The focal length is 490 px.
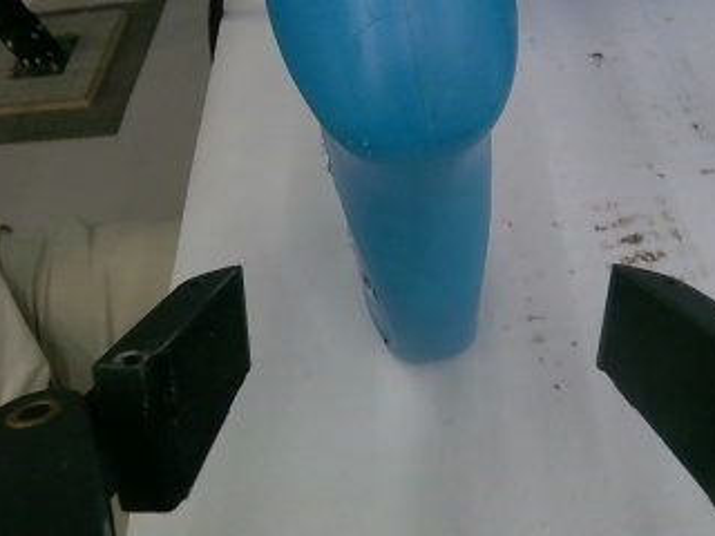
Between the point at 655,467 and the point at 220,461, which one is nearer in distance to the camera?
the point at 655,467

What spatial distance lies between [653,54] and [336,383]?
27.5cm

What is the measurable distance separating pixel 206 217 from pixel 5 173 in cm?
135.0

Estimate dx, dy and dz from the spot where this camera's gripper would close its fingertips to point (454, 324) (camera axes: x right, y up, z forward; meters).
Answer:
(0.022, -0.015, 0.067)

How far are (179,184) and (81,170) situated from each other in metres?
0.296

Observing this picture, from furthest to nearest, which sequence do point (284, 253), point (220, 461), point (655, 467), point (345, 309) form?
point (284, 253) > point (345, 309) > point (220, 461) > point (655, 467)

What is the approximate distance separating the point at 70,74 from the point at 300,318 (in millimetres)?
1577

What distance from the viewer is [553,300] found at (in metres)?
0.225

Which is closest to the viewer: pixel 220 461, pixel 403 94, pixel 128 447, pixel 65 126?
pixel 128 447

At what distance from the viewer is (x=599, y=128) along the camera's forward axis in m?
0.269

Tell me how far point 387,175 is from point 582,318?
0.153 metres

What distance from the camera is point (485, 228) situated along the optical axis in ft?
0.483

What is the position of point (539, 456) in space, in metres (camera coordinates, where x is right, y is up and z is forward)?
(0.074, -0.077, 0.194)

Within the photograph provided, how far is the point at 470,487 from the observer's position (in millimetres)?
192

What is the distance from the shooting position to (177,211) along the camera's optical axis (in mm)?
1150

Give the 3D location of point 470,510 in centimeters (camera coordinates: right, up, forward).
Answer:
(4.4, -9.5, 18.8)

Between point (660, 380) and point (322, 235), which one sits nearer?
point (660, 380)

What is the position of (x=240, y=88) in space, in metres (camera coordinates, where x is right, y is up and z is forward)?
(-0.080, 0.123, 0.335)

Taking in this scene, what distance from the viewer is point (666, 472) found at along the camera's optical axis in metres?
0.183

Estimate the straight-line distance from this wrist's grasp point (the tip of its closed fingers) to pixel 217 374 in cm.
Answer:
4.8

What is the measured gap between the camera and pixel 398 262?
14.5 cm

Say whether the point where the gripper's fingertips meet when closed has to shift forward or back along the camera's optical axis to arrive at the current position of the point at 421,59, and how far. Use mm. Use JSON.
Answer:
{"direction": "back", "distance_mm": 21}

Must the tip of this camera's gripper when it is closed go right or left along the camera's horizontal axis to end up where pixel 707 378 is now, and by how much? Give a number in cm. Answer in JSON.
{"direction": "right", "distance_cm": 3.9}

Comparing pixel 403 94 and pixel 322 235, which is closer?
pixel 403 94

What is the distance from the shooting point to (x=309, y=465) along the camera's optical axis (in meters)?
0.207

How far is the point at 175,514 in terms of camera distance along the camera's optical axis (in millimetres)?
206

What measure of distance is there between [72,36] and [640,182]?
180.3cm
